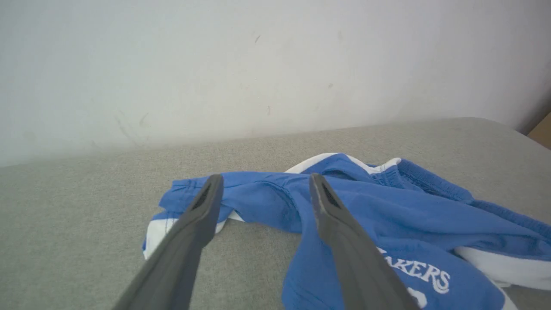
> Estimate, in the real 3D scene, the distance from the garment at [388, 223] to the spot at pixel [242, 234].
A: 80 millimetres
B: 200 millimetres
C: 51 millimetres
D: 127 millimetres
D: 127 millimetres
> depth of the spot at pixel [490, 128]
A: 485 millimetres
B: 311 millimetres
A: 485 millimetres
> depth check: the spot at pixel [242, 234] beyond the spot at pixel [496, 11]?
A: No
B: Yes
A: No
> Give the depth of the garment at [388, 223] relative to the camera.
A: 557 millimetres
B: 311 millimetres
C: 174 millimetres
D: 97 millimetres
C: 174 millimetres
> The spot at pixel [361, 84] — depth?
A: 101 millimetres
B: 167 millimetres
C: 276 millimetres
D: 456 millimetres
D: 456 millimetres
> From where this photo was taken, how far away is the spot at pixel [237, 285]?
A: 164 millimetres
B: 1178 millimetres
C: 611 millimetres
D: 316 millimetres
A: 164 millimetres
> What's the z-distance of the spot at pixel [303, 222] from the camera?
A: 161 millimetres
B: 48 millimetres
C: 26 millimetres
D: 88 millimetres
A: 161 millimetres
